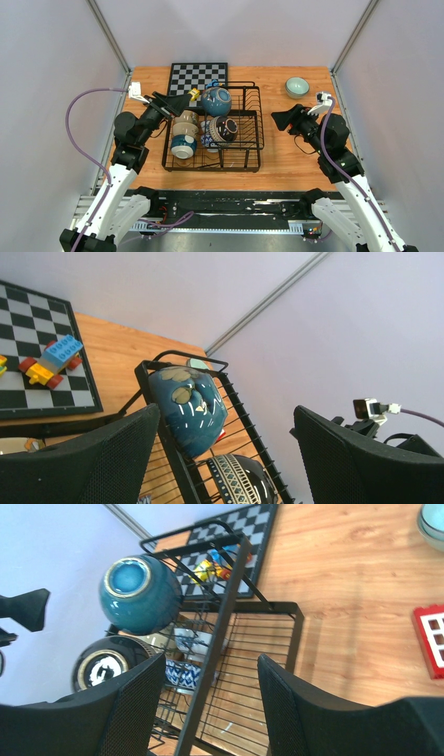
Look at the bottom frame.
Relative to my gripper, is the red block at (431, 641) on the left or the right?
Right, as far as I can tell.
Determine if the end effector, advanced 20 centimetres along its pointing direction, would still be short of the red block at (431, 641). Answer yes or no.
no
